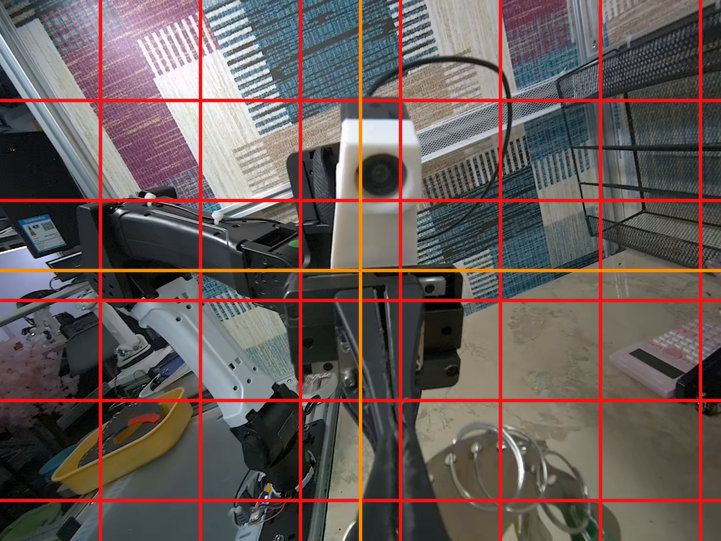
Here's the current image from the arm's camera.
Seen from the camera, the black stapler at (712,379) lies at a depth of 348 millimeters.
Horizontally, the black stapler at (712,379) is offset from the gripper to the right.
